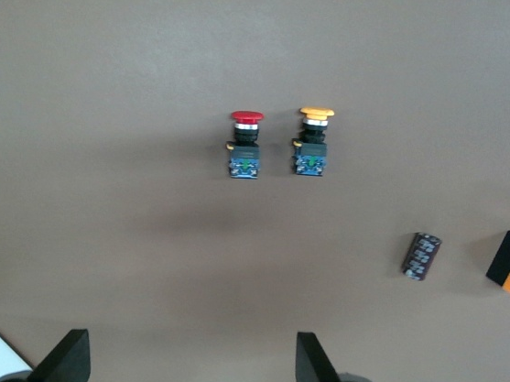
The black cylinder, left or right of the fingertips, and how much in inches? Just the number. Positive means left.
-11.4
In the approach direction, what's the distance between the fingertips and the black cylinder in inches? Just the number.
12.2
